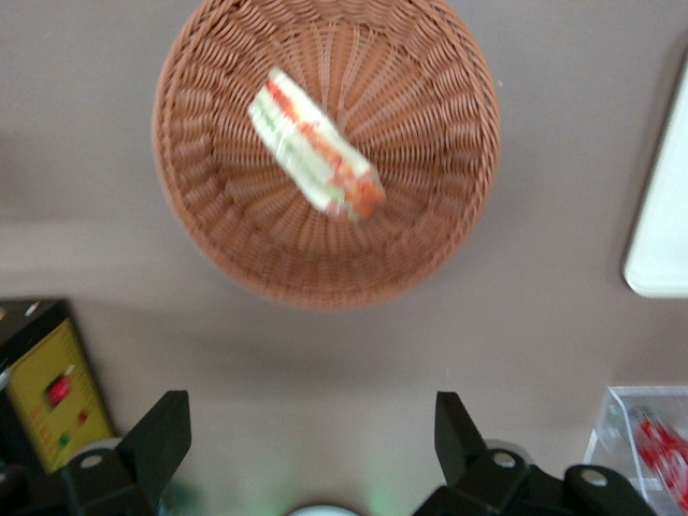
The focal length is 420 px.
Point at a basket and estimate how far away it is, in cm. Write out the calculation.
Location: (205, 204)
Endpoints: (156, 154), (498, 154)
Apparent size = 498 - 156 = 342 px
True size: about 29.0 cm
Depth = focal length * true size / apparent size = 420 * 29.0 / 342 = 35.6 cm
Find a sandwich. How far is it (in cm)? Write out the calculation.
Location: (315, 147)
Endpoints: (287, 173), (336, 128)
Apparent size = sqrt((336 - 287)^2 + (173 - 128)^2) = 67 px
True size: about 5.0 cm
Depth = focal length * true size / apparent size = 420 * 5.0 / 67 = 31.3 cm
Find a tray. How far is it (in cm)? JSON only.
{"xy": [662, 235], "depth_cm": 42.9}
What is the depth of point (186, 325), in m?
0.492
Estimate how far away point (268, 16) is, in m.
0.336
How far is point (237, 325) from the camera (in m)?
0.491
